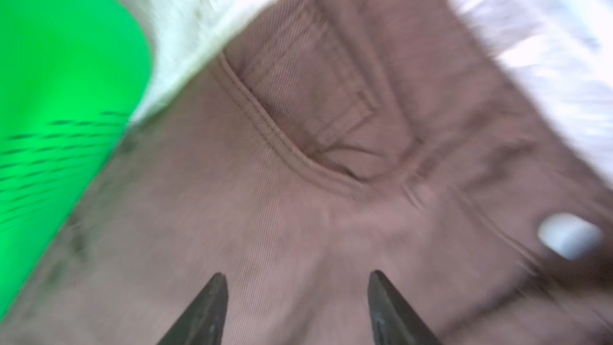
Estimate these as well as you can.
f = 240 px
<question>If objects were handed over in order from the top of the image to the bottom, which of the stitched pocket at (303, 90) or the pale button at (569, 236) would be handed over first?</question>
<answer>The stitched pocket.</answer>
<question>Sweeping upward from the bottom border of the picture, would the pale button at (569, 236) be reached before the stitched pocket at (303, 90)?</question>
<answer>Yes.</answer>
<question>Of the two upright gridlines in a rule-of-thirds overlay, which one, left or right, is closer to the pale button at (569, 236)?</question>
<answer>Right.</answer>
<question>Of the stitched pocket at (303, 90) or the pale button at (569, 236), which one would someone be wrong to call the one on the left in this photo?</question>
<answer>The pale button.</answer>
